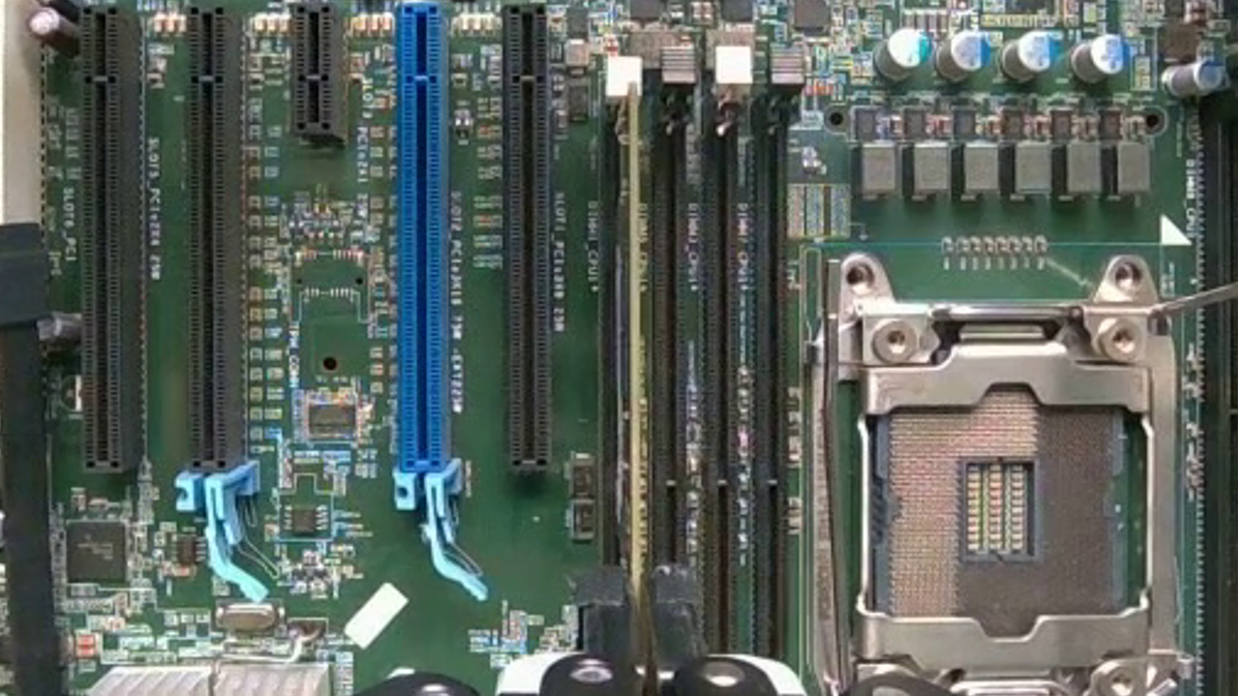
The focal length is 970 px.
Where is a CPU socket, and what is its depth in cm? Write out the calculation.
Pixel: (1011, 550)
Opposite edges: (859, 508), (1178, 497)
Span in the image = sqrt((1178 - 859)**2 + (508 - 497)**2) = 319 px
True span ~ 6.7 cm
Depth = focal length * true span / span in the image = 970 * 6.7 / 319 = 20.4 cm
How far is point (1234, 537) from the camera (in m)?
0.200
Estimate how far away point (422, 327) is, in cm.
19.0
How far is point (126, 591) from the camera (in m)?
0.194
